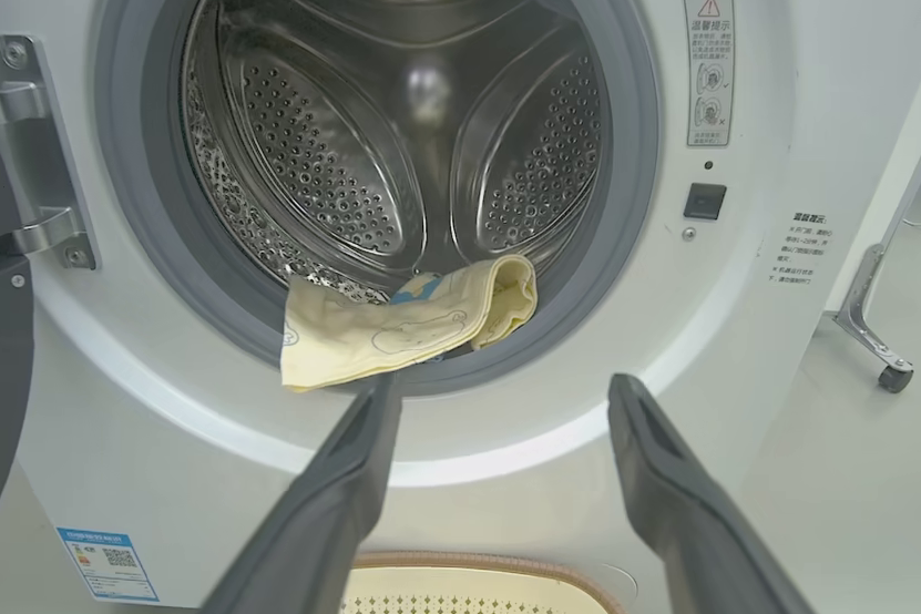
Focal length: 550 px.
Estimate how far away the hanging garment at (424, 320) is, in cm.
39.2
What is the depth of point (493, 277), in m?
0.40
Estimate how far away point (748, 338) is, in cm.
37.3
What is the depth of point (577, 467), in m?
0.43
